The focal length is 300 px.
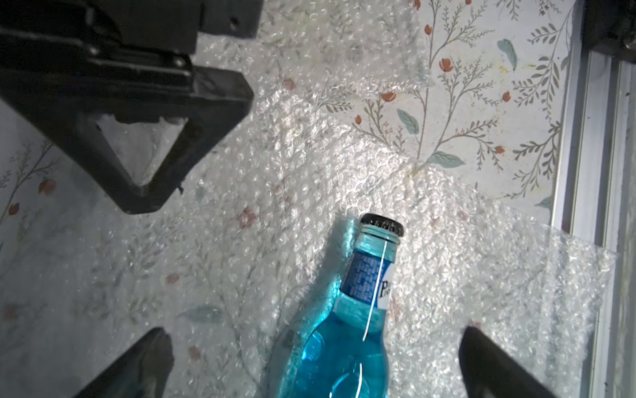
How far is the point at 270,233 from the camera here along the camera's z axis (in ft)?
0.711

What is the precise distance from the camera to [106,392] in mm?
71

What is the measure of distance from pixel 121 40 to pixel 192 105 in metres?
0.023

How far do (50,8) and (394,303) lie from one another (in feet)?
0.753

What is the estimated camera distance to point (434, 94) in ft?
0.785

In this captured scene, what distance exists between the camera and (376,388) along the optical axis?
175mm

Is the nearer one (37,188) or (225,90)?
(225,90)

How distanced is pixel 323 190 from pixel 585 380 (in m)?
0.239

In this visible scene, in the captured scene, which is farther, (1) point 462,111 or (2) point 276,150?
(1) point 462,111

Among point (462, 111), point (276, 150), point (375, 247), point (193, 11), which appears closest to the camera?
point (193, 11)

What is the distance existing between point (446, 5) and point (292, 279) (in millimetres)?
247

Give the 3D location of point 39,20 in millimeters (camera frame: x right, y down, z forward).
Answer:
(-65, -39, 64)

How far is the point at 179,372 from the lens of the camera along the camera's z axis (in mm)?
205

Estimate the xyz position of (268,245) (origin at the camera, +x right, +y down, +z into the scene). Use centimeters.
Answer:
(-3.6, 3.0, 21.7)

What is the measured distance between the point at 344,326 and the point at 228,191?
0.115 meters

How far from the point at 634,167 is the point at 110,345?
0.424 metres

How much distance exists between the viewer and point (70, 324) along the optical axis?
0.652 feet

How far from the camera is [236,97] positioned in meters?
0.094

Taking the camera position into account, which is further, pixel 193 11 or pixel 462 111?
pixel 462 111

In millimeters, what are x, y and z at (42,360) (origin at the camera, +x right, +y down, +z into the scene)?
(-178, 97, 196)

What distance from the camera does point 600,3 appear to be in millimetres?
254

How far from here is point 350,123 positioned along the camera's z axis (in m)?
0.230

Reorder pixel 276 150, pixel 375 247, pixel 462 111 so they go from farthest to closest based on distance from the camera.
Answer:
pixel 462 111, pixel 276 150, pixel 375 247
